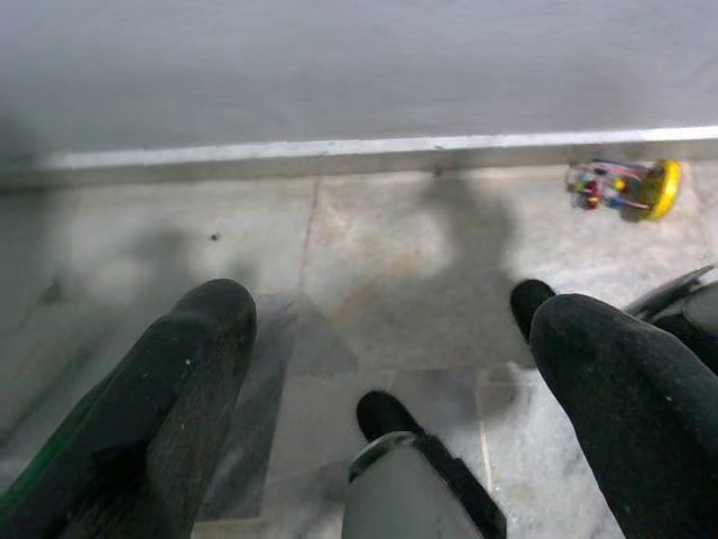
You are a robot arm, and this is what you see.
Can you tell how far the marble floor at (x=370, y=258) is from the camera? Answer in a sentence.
The camera's distance to the marble floor at (x=370, y=258) comes out to 0.689 metres.
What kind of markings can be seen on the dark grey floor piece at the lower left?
It has lighter and darker streaks running through it, like veined stone.
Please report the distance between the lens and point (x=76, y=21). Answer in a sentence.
Point (x=76, y=21) sits 0.383 metres from the camera.
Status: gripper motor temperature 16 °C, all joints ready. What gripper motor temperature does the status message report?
The status message reports a gripper motor temperature of 16 °C.
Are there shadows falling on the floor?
Yes, there are soft dark shadows on the floor.
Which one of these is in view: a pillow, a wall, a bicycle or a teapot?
Wall
